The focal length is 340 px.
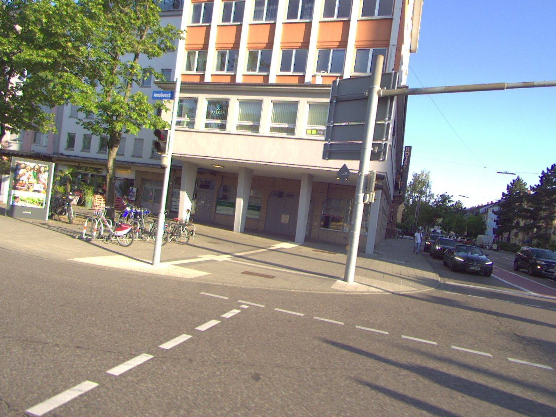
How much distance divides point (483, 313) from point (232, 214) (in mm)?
20908

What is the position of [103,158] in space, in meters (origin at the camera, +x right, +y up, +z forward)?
(-15.73, 4.34, 31.38)

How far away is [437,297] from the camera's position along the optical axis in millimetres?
9458

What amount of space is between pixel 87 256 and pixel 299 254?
8.98m

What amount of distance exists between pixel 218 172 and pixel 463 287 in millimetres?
19412

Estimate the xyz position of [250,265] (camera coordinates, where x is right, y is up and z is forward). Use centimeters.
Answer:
(-86, -170, 1068)

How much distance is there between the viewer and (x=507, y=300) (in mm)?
10332

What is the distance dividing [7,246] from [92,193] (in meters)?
20.4

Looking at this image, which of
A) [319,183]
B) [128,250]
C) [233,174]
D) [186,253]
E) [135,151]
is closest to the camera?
[128,250]

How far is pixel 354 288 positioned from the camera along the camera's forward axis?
9.01 metres

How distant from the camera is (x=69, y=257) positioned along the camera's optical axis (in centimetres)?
803

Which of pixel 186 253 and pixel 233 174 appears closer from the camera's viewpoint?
pixel 186 253

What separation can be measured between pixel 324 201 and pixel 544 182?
5339 centimetres

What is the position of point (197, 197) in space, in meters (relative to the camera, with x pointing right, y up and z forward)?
(-6.52, 0.86, 27.97)

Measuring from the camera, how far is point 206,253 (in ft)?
39.7

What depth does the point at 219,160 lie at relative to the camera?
64.8ft

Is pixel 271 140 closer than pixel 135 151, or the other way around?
pixel 271 140

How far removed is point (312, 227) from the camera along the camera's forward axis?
2448cm

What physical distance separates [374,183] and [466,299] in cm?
428

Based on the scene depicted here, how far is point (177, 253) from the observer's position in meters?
11.1

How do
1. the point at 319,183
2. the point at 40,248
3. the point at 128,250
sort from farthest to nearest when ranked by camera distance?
the point at 319,183 > the point at 128,250 > the point at 40,248

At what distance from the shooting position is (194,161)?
868 inches

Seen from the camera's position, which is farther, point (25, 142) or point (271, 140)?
point (25, 142)
